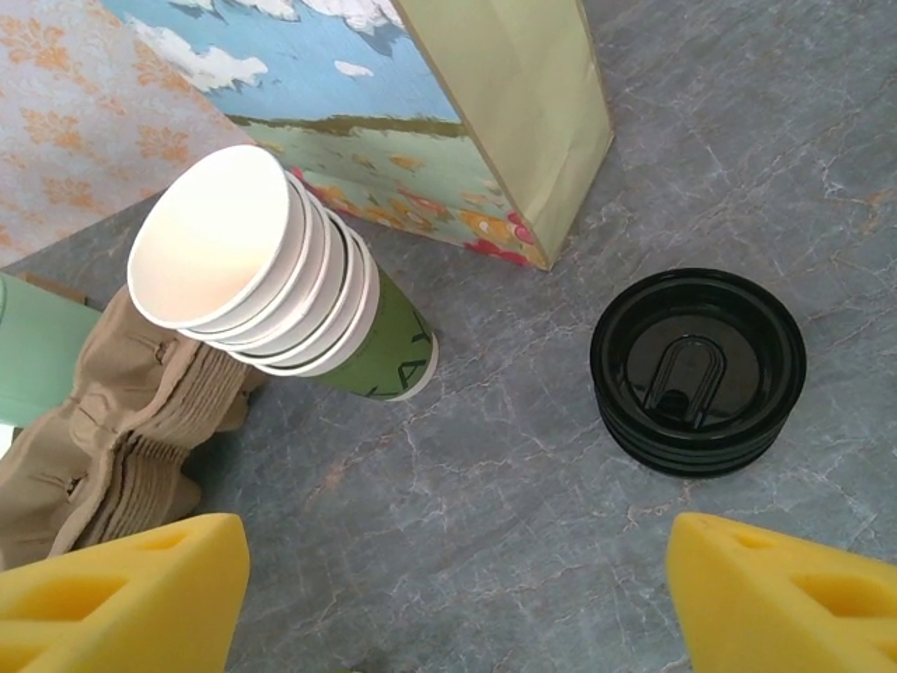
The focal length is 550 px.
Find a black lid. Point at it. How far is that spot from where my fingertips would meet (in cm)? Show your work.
Where the fingertips would meet: pixel (456, 538), depth ≈ 9.3 cm
Black lid: pixel (698, 356), depth ≈ 26.0 cm
Ahead = object depth − fingertip depth = 26.0 − 9.3 = 16.7 cm
Right of the fingertips ≈ 11.6 cm
Down from the fingertips ≈ -2.3 cm
Straight-line distance = √(ahead² + right² + down²) = √(16.7² + 11.6² + (-2.3)²) = 20.5 cm
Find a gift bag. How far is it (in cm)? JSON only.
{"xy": [450, 122], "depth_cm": 23.5}
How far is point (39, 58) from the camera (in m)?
0.45
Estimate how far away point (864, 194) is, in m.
0.30
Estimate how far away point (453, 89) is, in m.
0.22
